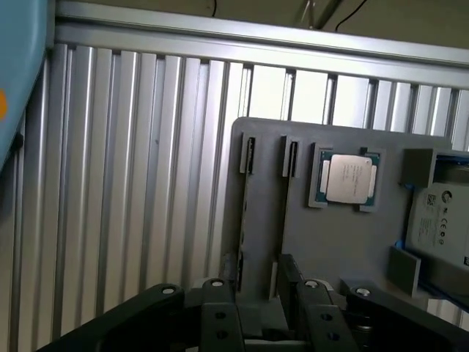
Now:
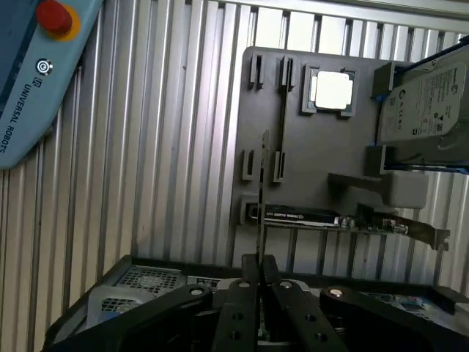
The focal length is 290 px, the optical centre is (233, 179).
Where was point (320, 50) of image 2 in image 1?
[335, 120]
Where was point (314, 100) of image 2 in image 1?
[324, 192]
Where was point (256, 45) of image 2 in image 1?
[251, 113]
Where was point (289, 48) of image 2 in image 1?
[293, 117]
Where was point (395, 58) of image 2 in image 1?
[433, 129]
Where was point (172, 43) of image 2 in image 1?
[140, 111]
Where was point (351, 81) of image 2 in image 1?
[374, 167]
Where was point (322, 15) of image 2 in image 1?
[338, 74]
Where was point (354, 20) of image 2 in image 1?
[380, 80]
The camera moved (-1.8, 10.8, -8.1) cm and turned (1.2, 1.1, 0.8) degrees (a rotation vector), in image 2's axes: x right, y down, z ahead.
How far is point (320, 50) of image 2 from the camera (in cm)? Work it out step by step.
Match in image 1: (335, 120)
Lens distortion: small
Corrected for the turn = (335, 120) rotated by (-1.2, -1.1, -0.8) degrees = (328, 125)
Disparity in y = 125 - 50 = 75 px
Pixels from centre = 125 - 179 = -54 px
Depth = (focal length * move down - pixels from centre * move ahead) / disparity = (290 * 10.8 - (-54) * (-8.1)) / 75 = (3132 - 437.4) / 75 = 2694.6 / 75 = 35.9 cm
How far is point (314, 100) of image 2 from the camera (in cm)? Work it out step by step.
Match in image 1: (324, 192)
Lens distortion: small
Corrected for the turn = (324, 192) rotated by (-1.2, -1.1, -0.8) degrees = (318, 197)
Disparity in y = 197 - 100 = 97 px
Pixels from centre = 197 - 179 = 18 px
Depth = (focal length * move down - pixels from centre * move ahead) / disparity = (290 * 10.8 - 18 * (-8.1)) / 97 = (3132 - (-145.8)) / 97 = 3277.8 / 97 = 33.8 cm
